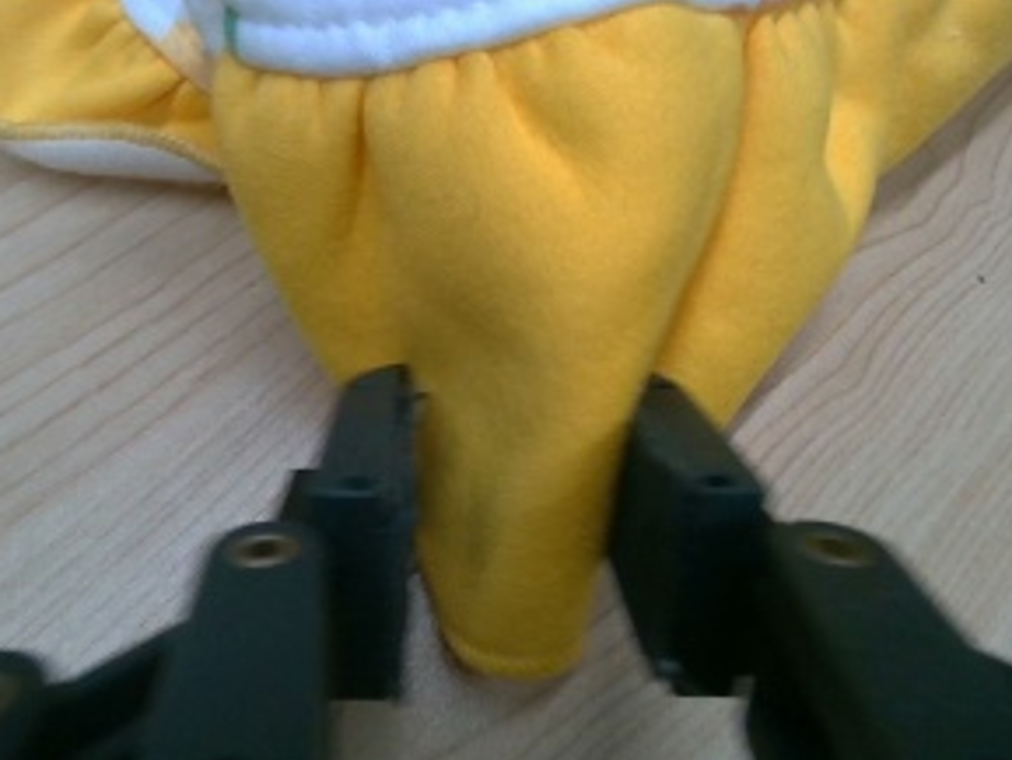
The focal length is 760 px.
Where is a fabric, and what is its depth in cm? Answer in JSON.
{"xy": [555, 204], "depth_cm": 7.6}
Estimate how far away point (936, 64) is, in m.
0.11
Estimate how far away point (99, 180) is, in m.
0.14
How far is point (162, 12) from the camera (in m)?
0.14
